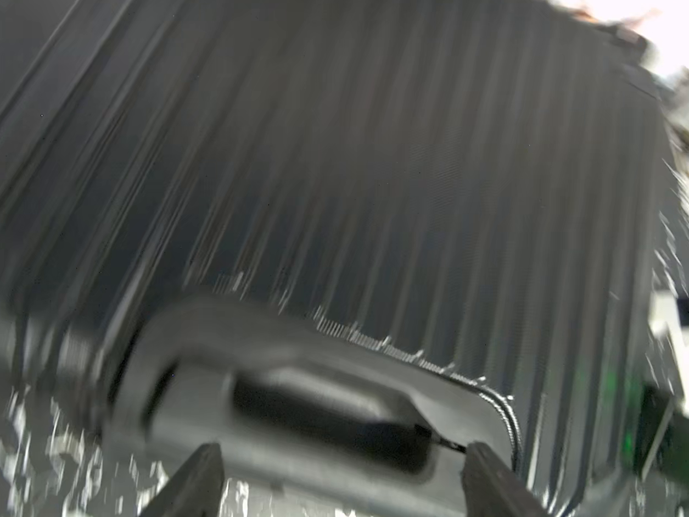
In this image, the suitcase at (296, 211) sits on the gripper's left.
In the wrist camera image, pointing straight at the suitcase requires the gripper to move up.
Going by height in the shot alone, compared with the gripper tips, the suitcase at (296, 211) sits higher.
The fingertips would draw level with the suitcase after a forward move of 113 millimetres.
